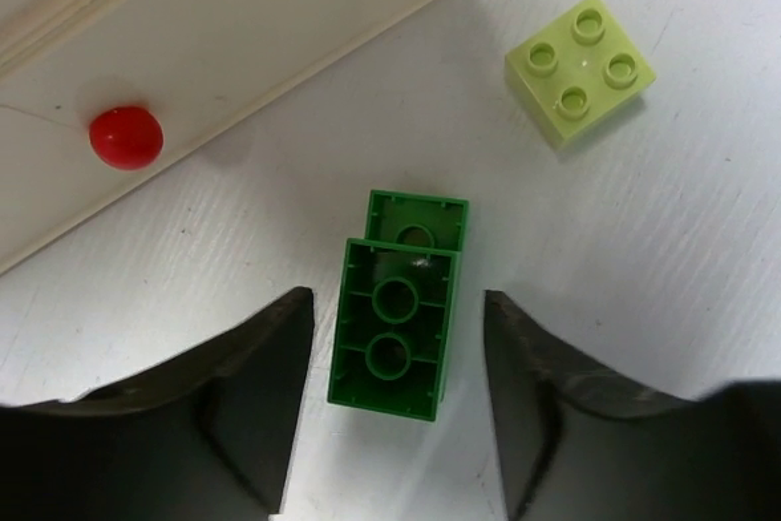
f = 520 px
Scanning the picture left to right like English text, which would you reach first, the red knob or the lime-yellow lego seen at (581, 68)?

The red knob.

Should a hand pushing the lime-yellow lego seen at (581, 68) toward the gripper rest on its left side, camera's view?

No.

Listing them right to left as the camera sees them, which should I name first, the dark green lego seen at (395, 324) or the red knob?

The dark green lego.

